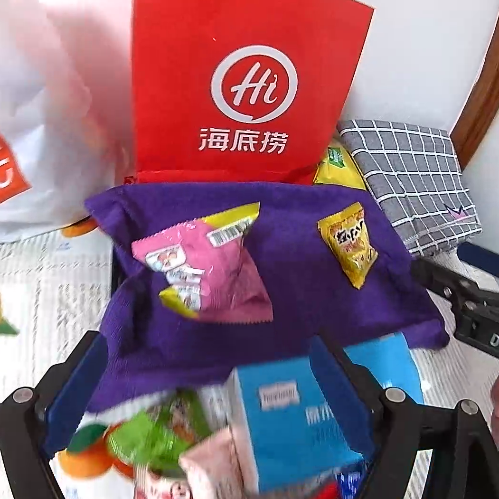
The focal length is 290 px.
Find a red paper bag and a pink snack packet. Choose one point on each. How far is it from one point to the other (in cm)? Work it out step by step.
Red paper bag: pixel (246, 58), depth ~ 21.3 cm
Pink snack packet: pixel (214, 281), depth ~ 21.7 cm
Gap in the image plane ~ 19.5 cm
Depth gap = 21.7 - 21.3 = 0.4 cm
Total distance = sqrt(gap in the image plane**2 + depth gap**2) = sqrt(19.5**2 + 0.4**2) = 19.5 cm
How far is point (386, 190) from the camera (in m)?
0.342
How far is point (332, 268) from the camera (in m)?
0.309
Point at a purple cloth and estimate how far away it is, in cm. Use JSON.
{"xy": [156, 350], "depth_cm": 23.0}
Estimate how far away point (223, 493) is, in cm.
14.3
